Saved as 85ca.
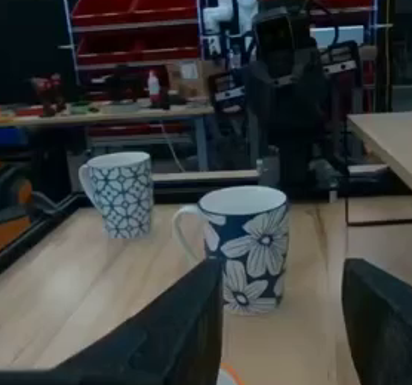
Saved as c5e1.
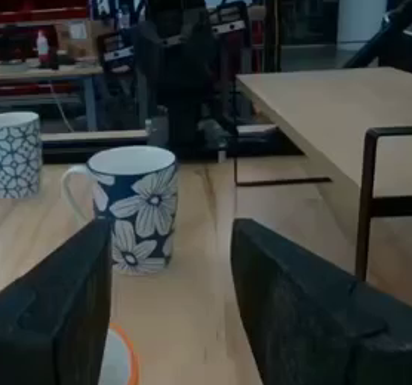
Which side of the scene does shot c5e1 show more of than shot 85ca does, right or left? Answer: right
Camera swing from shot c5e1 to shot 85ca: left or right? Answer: left
